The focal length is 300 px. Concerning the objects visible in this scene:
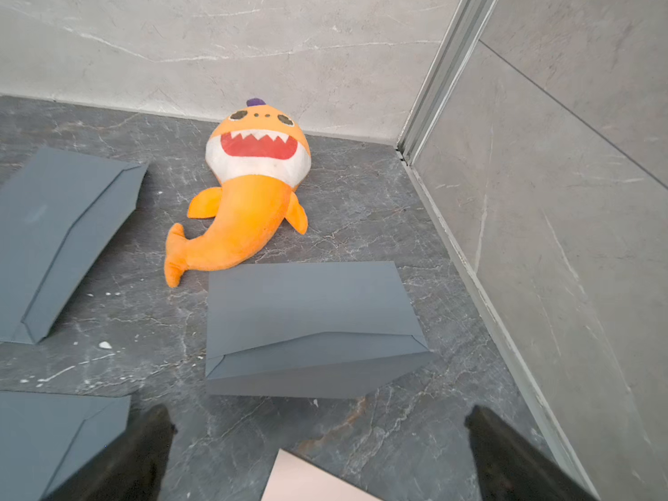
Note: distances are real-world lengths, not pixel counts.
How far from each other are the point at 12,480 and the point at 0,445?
0.024 m

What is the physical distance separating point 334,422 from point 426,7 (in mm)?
538

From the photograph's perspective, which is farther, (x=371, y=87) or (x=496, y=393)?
(x=371, y=87)

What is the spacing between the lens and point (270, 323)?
29.0 centimetres

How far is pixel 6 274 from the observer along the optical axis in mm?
253

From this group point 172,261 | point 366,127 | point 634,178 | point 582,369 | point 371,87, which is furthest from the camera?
point 366,127

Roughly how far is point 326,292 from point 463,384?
164mm

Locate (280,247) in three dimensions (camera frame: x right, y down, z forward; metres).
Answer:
(-0.063, -0.004, 0.350)

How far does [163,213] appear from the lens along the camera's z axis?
0.337 m

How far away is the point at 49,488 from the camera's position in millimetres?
186

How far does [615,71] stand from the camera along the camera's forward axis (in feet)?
1.046

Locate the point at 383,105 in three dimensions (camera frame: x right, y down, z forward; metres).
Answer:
(0.091, -0.252, 0.561)

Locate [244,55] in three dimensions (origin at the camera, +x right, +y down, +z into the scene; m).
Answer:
(-0.136, -0.272, 0.446)

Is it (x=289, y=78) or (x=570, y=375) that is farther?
(x=289, y=78)

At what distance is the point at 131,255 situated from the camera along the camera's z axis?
29.5 cm

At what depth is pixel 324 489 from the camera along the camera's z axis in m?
0.225

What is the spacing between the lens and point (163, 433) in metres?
0.086

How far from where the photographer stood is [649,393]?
0.297m

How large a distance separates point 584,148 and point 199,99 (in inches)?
20.79

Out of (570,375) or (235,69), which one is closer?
(570,375)

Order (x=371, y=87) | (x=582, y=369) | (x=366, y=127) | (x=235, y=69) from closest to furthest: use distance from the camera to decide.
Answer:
(x=582, y=369), (x=235, y=69), (x=371, y=87), (x=366, y=127)

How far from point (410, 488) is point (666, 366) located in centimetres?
25.9
